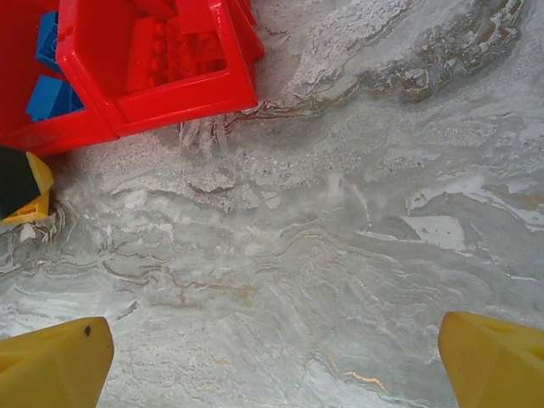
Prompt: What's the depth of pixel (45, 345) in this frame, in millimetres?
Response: The depth is 72 mm.

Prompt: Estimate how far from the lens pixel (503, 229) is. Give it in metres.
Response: Close to 0.189 m.

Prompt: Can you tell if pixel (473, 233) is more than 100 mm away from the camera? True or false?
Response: True

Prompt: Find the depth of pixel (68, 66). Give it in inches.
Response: It's roughly 8.9 in from the lens.

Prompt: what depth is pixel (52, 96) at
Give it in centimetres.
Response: Maybe 29.3 cm.

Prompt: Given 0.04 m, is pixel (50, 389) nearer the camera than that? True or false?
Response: False

